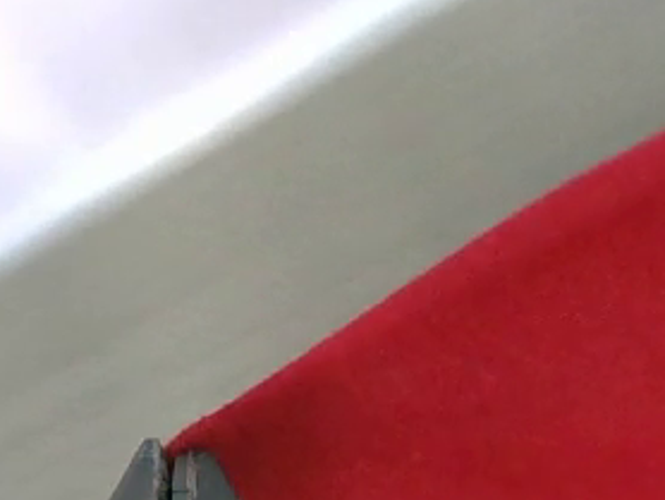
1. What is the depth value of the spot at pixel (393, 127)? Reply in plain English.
That's 44.8 centimeters.
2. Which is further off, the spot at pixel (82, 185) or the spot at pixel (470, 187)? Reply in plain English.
That's the spot at pixel (82, 185).
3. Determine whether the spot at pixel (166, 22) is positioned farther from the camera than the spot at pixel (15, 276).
no
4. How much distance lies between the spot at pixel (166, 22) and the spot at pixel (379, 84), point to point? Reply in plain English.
Roughly 10.3 centimeters in a straight line.
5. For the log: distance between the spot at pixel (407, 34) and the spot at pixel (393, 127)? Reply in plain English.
Somewhere around 4.4 centimeters.
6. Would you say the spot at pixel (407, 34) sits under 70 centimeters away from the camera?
yes
